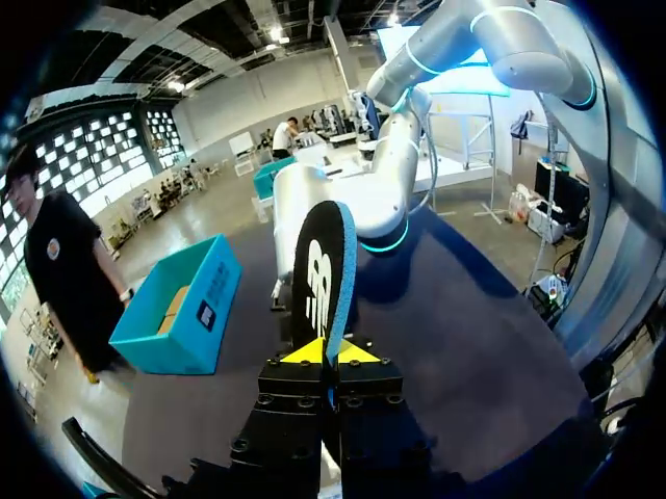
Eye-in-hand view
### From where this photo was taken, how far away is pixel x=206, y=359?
Around 36.1 centimeters.

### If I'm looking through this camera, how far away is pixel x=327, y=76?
568.7 centimeters from the camera.

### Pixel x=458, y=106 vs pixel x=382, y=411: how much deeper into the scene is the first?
Just about 229.2 centimeters.

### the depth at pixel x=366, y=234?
Looks like 30.9 centimeters.

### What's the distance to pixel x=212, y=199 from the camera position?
Estimated at 539.0 centimeters.

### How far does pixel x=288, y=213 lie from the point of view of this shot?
Depth: 30.9 centimeters.

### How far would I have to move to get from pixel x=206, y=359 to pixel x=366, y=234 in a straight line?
The distance is about 39.4 centimeters.

